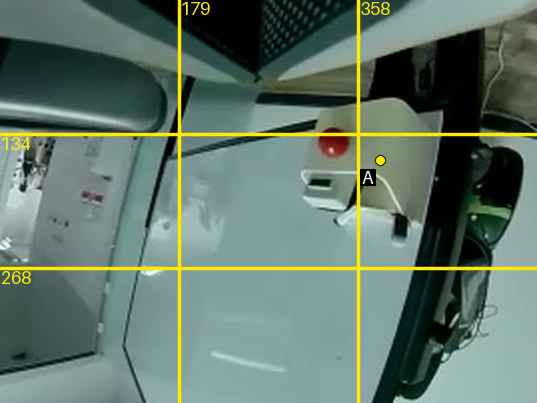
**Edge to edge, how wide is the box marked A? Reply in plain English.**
Just about 14.3 centimetres.

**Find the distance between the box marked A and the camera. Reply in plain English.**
26.4 centimetres or so.

